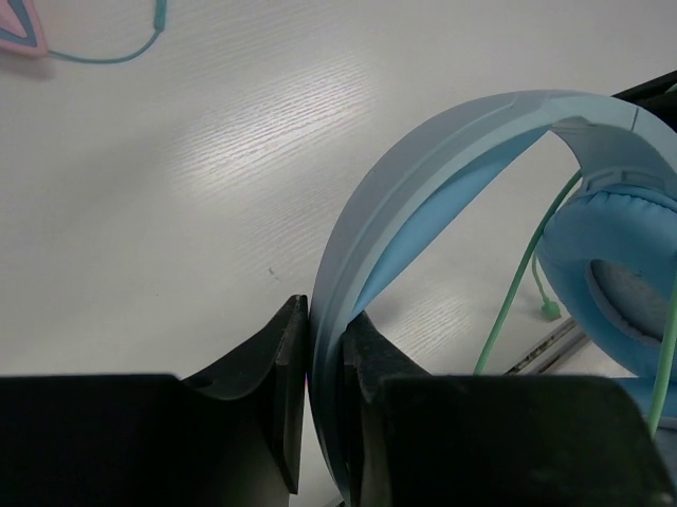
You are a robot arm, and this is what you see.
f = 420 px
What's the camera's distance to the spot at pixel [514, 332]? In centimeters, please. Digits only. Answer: 40.0
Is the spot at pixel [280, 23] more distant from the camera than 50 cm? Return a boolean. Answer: false
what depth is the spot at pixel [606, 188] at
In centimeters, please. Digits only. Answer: 16.1
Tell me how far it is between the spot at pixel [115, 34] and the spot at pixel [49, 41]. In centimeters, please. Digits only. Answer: 4.5
